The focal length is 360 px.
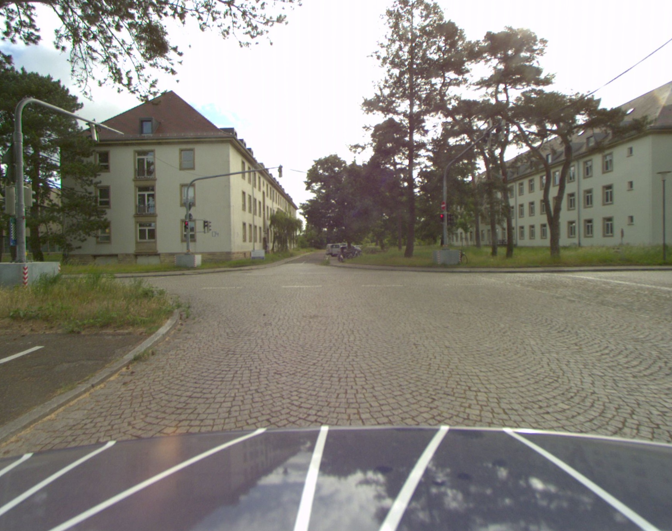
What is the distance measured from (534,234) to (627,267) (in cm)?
3675

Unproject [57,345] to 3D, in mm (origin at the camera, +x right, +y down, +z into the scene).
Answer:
(-4589, 1298, 5732)

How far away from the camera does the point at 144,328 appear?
21.0ft

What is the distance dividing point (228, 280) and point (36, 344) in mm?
11344

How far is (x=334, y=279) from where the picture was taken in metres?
16.6

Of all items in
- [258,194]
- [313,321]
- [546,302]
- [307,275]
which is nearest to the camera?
[313,321]

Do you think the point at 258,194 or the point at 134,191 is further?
the point at 258,194

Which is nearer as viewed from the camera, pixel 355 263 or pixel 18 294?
pixel 18 294

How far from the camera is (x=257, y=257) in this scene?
112 feet

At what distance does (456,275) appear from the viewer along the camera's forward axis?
18.2 metres

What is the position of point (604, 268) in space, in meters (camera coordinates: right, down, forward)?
(15.34, 0.13, 20.94)

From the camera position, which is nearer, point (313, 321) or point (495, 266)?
point (313, 321)

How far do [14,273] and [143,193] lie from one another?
26.4m

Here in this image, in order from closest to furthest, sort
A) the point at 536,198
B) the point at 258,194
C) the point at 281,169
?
the point at 281,169, the point at 258,194, the point at 536,198

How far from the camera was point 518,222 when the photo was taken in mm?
58625

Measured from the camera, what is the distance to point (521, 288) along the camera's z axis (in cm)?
1318

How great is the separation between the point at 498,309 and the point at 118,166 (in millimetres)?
36643

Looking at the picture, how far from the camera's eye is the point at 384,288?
1339cm

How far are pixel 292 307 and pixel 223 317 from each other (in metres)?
1.93

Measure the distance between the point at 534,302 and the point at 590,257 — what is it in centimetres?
1545

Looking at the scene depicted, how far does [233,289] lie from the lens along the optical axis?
45.1ft

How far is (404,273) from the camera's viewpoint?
65.2 feet

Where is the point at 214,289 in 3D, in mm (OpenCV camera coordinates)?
(-4818, 914, 13784)
